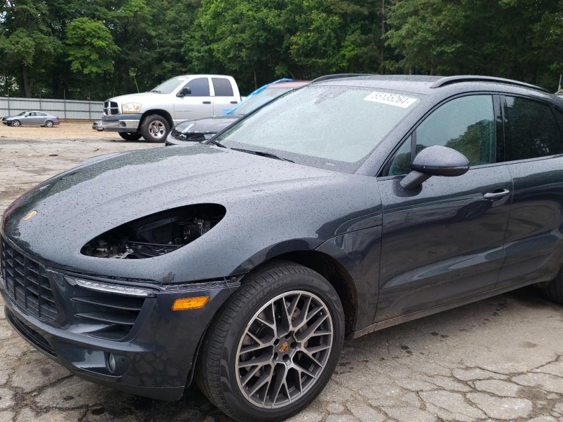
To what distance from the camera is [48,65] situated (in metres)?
47.4

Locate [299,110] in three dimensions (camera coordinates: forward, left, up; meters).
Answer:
(3.96, -0.12, 0.65)

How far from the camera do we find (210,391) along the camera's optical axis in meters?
2.65

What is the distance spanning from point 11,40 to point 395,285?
144 feet

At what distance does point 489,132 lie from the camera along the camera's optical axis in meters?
3.77

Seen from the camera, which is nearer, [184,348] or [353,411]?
[184,348]

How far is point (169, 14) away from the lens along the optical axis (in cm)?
5252

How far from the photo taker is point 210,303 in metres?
2.53

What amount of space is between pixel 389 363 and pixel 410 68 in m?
35.6

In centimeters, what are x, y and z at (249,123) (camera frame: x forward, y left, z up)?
(417, 21, 59)

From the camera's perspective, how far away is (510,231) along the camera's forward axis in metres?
3.74

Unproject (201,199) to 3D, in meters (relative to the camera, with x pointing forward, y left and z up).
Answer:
(2.80, 0.36, 0.05)

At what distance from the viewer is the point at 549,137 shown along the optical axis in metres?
4.19

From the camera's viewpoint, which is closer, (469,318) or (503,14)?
(469,318)

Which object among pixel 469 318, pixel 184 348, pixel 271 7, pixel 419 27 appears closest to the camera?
pixel 184 348

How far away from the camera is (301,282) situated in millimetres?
2775

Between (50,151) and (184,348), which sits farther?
(50,151)

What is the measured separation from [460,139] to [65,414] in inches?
102

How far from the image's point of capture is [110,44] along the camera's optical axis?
4594 cm

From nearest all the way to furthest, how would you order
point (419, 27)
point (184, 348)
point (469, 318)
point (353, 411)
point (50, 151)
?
point (184, 348) < point (353, 411) < point (469, 318) < point (50, 151) < point (419, 27)

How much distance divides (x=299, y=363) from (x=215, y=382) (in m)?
0.48

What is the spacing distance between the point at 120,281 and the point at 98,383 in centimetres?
47

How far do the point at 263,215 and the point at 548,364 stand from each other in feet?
6.90
